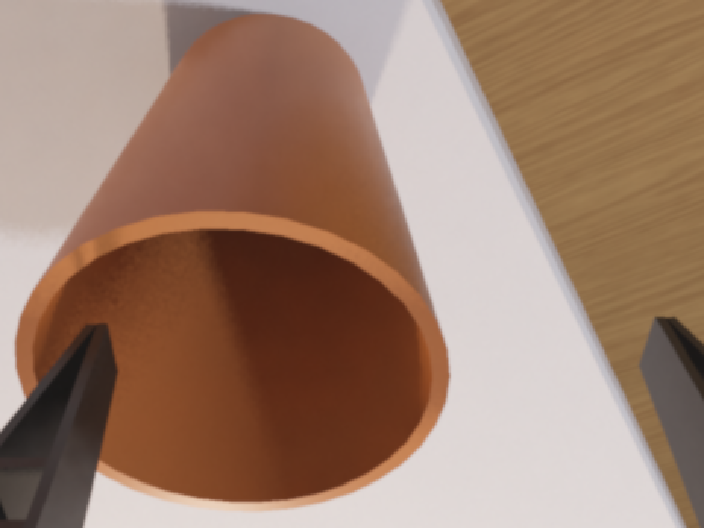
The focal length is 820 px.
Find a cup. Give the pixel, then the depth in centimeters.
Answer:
[245,313], 19.5 centimeters

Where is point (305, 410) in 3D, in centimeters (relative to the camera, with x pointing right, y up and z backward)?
(-1.0, -3.1, -17.4)

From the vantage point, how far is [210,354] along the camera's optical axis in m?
0.18

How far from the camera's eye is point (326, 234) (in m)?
0.12

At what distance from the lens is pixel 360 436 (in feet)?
0.53

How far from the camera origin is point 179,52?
20.6cm

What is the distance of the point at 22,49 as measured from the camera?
0.672 feet

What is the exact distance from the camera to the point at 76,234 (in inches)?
5.04

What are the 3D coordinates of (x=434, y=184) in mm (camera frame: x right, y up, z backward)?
(24, 23, -234)

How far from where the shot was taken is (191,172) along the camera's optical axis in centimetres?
12.8

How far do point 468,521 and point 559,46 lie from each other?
2.384 feet

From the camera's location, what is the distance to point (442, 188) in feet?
0.77
